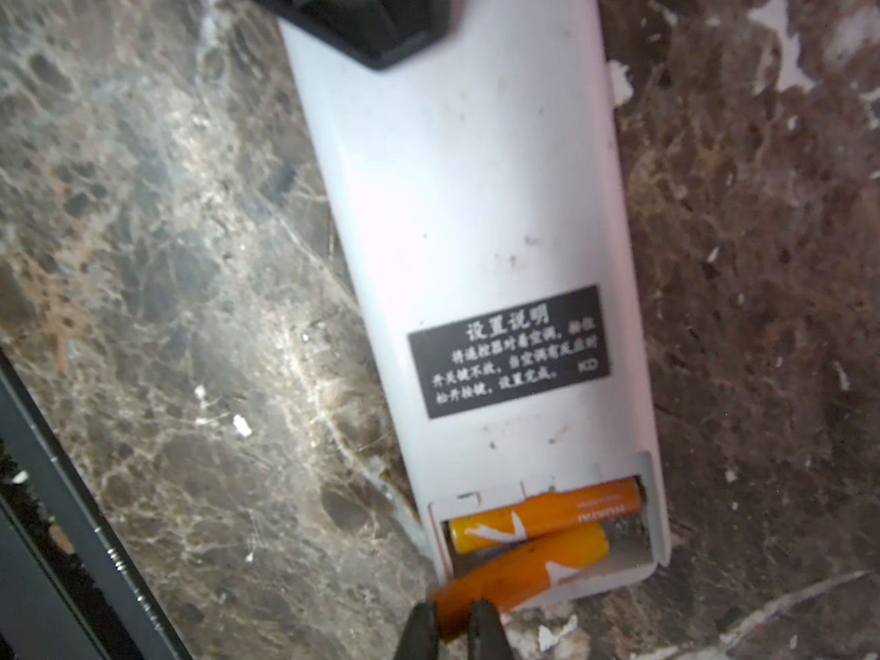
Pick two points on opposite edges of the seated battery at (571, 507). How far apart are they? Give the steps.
Physical size ≈ 4.1 cm
Edge pixels: (450, 537), (640, 491)
Size in the image = √((640 − 450)² + (537 − 491)²) = 195 px
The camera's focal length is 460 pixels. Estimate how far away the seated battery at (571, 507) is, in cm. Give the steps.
Distance from the camera = focal length × physical size ÷ size in the image = 460 × 4.1 ÷ 195 = 9.7 cm
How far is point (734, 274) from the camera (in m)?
0.105
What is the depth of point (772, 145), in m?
0.098
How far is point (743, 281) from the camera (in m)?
0.105
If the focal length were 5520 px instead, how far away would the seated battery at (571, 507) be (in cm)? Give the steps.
Distance from the camera = focal length × physical size ÷ size in the image = 5520 × 4.1 ÷ 195 = 116.1 cm
